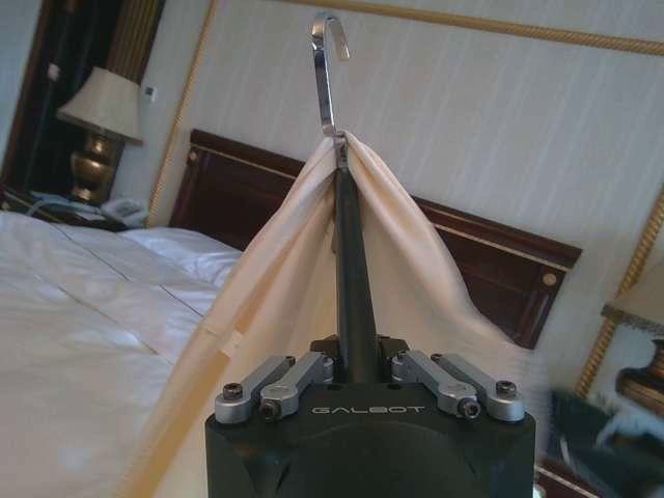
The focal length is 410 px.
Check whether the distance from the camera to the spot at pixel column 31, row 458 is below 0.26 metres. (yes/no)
no
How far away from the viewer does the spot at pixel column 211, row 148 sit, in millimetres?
approximately 2190 millimetres
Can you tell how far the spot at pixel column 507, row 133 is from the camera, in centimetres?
approximately 167.8 centimetres
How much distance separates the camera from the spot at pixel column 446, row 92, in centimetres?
approximately 178.2 centimetres
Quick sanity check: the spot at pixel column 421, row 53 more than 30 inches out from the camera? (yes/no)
yes
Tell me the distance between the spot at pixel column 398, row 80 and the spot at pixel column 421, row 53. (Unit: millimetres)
approximately 150 millimetres
